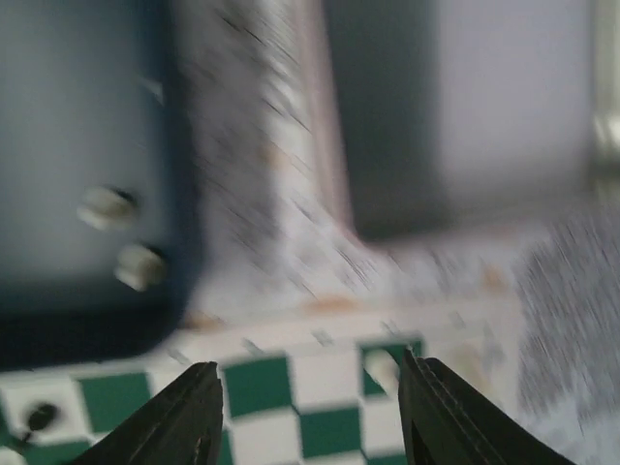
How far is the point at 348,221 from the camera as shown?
0.21 m

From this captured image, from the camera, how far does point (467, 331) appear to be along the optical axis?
23.0 cm

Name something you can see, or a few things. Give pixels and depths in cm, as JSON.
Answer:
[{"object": "green-and-white chessboard", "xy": [116, 399], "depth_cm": 21.5}]

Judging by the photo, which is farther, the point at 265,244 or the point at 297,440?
the point at 297,440

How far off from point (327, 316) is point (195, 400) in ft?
0.48

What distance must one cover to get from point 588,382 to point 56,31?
13.13 inches

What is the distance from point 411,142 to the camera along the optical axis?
200mm

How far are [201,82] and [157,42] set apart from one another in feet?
0.08

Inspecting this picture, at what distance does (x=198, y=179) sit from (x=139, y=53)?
58 mm

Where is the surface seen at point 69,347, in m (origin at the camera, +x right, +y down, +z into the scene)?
(-0.110, 0.053, 0.189)

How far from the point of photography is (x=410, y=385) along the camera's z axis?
0.284 feet

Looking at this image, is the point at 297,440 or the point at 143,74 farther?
the point at 297,440

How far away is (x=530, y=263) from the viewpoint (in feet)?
0.73

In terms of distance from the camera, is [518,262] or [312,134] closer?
[312,134]

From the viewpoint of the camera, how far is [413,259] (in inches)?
8.46

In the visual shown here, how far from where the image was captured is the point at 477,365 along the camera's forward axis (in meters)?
0.24

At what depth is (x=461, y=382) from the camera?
79mm

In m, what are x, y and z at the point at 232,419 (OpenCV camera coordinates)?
(-0.043, 0.103, 0.227)
